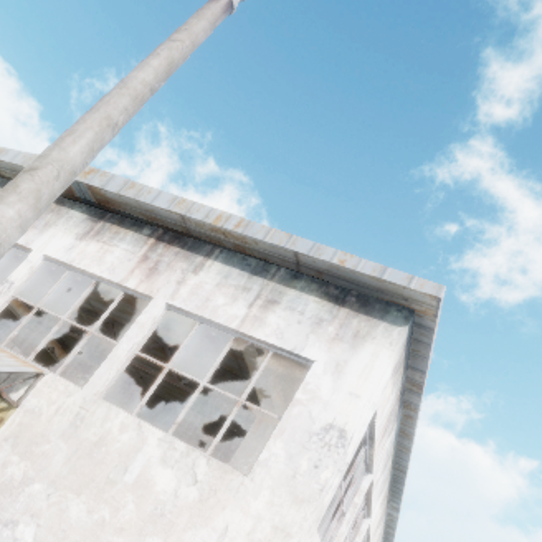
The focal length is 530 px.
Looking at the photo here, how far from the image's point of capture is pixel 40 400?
34.6 feet

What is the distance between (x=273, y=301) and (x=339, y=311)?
4.69 feet

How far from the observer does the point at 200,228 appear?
41.9 feet

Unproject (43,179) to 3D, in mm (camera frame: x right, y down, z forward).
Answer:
(-1959, -765, 4553)

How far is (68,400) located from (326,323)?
557 cm

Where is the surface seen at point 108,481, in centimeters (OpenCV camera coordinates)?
(-302, 392, 918)

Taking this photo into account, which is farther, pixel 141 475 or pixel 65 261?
pixel 65 261

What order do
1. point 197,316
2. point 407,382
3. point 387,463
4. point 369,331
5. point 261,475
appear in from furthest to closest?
point 387,463
point 407,382
point 197,316
point 369,331
point 261,475

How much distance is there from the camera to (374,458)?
1255 centimetres

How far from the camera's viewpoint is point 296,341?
10660 millimetres

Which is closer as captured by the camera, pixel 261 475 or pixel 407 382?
pixel 261 475

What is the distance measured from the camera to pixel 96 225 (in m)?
13.9

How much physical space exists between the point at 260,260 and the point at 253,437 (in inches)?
196

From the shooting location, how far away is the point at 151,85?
5.43 meters

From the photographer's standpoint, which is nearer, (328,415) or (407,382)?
(328,415)

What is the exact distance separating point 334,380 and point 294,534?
2.93m

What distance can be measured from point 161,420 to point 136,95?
2797 cm

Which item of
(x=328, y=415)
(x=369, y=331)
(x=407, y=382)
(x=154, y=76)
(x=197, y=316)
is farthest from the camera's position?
(x=407, y=382)

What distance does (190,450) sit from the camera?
9.39 metres

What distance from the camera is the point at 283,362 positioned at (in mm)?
15846

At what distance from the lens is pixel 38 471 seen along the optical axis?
949 cm

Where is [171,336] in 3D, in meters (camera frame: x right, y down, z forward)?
(-3.75, 2.51, 19.37)

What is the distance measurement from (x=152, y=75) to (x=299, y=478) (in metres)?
6.64
